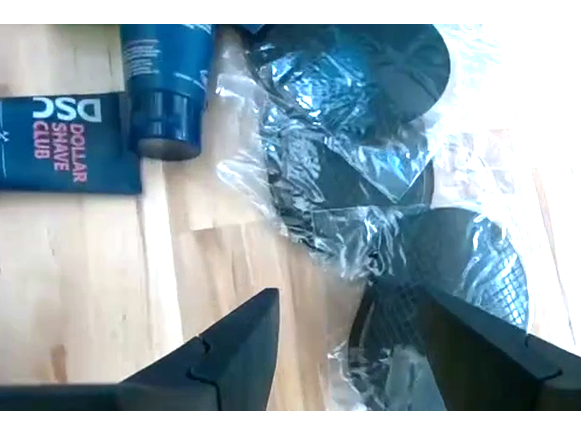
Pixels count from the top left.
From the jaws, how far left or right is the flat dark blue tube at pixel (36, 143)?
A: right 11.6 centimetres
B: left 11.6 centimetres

B: left 11.6 centimetres

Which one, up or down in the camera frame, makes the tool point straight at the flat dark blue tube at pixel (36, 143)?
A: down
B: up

B: up

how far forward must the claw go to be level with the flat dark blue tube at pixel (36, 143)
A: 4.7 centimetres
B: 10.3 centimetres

A: 4.7 centimetres

